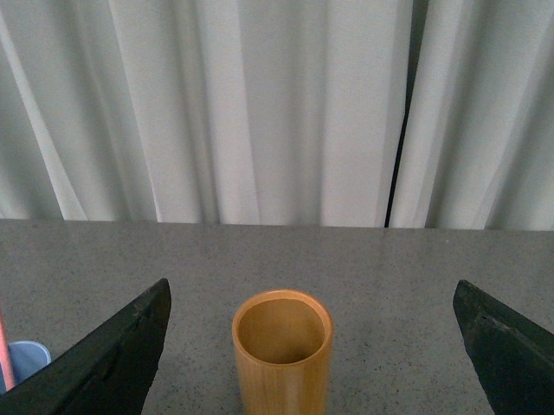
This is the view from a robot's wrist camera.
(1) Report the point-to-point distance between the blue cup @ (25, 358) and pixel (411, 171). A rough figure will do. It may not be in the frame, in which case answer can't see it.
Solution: 570 mm.
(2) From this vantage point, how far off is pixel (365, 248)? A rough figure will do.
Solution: 586 mm.
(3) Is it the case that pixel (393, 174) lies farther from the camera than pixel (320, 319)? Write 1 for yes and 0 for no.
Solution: 1
